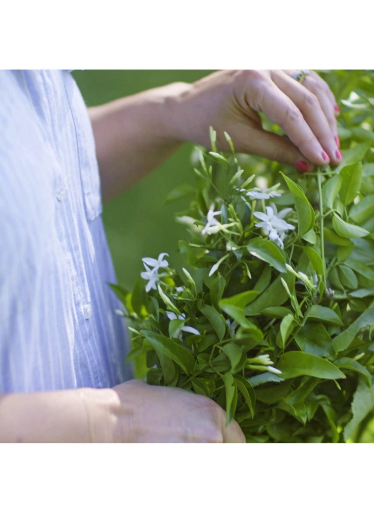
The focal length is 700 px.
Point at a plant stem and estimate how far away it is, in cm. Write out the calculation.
Location: (321, 225)
Edges: (318, 167), (325, 287)
Size in the image = √((325 - 318)² + (287 - 167)²) = 120 px
Actual size ≈ 9.5 cm
Distance = focal length · actual size / size in the image = 700 · 9.5 / 120 = 55.4 cm
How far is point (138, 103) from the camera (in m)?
0.703
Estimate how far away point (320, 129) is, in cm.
60.6
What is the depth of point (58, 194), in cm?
57.1
